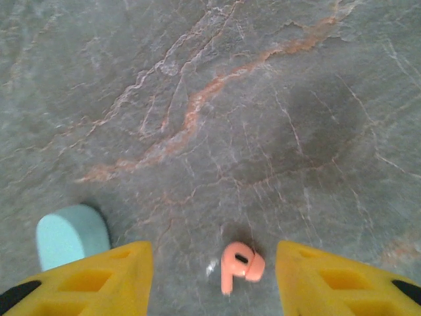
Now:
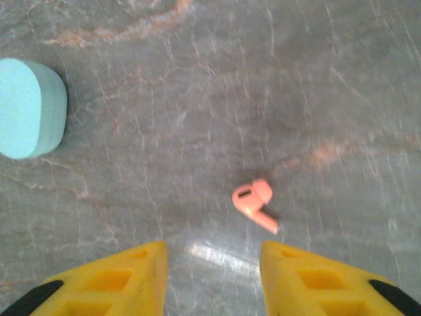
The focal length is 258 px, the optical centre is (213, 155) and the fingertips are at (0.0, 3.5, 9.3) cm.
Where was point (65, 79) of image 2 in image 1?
[101, 211]
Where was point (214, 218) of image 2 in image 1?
out of view
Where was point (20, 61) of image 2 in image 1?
[57, 216]
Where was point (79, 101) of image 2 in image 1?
[117, 229]
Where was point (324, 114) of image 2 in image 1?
[386, 210]
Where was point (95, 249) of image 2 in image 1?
out of view
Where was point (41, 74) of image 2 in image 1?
[77, 221]
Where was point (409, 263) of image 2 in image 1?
out of view
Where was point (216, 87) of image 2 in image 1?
[248, 198]
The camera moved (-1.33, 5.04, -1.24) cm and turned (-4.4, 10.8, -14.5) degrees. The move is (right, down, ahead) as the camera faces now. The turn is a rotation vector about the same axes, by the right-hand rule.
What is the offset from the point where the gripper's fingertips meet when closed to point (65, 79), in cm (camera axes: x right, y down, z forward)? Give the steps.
Same point in image 1: (101, 211)
Lens distortion: small
Without the rotation = (101, 211) rotated by (4.4, -10.8, 14.5) degrees = (30, 157)
Parallax in y = 157 − 79 = 78 px
Pixels from centre = 157 − 155 = 2 px
Depth = (focal length × move down − pixels from centre × move ahead) / parallax = (258 × 5.04 − 2 × (-1.24)) / 78 = (1300.32 − (-2.48)) / 78 = 1302.8 / 78 = 16.7 cm
Right of the camera = (x − centre x) × depth / focal length = (65 − 213) × 16.7 / 258 = -9.6 cm
Down from the camera = (y − centre y) × depth / focal length = (79 − 155) × 16.7 / 258 = -4.9 cm
Offset = (right, down, depth) − fingertips = (-9.6, -4.9, 16.7) − (0.0, 3.5, 9.3) = (-9.6, -8.4, 7.4) cm
Would closing now pinch that exact spot? no
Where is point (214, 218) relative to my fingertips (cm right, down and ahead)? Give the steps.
Same point in image 1: out of view, so can't triangulate
Estimated depth ≈ 15.9 cm
Right of the camera = (x − centre x) × depth / focal length = (214 − 213) × 15.9 / 258 = 0.1 cm
Down from the camera = (y − centre y) × depth / focal length = (218 − 155) × 15.9 / 258 = 3.9 cm
Offset = (right, down, depth) − fingertips = (0.1, 3.9, 15.9) − (0.0, 3.5, 9.3) = (0.1, 0.4, 6.6) cm
Would closing now pinch that exact spot? no
